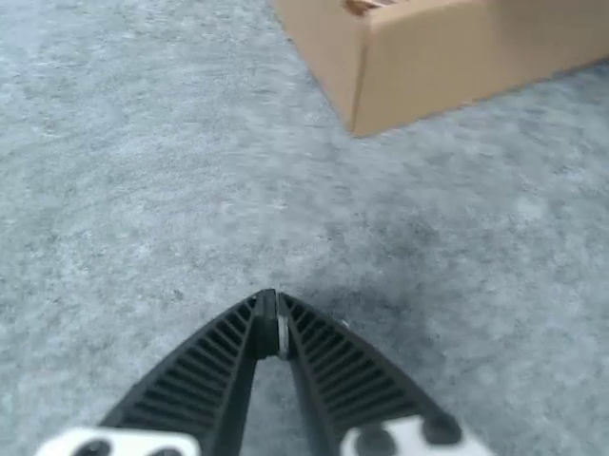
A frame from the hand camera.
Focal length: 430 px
Depth of the grey carpet at (144, 142) from the viewer? In millimetres, please.
=> approx. 214 millimeters
Distance of the spot at pixel (358, 347) from the lens? In millimetres, please.
=> approx. 101 millimeters
I'm wondering how far the spot at pixel (358, 347) is from the spot at pixel (125, 227). In millimetres, please.
=> approx. 132 millimeters
I'd like the distance from the camera to the spot at pixel (336, 159). In millimetres, please.
=> approx. 212 millimeters
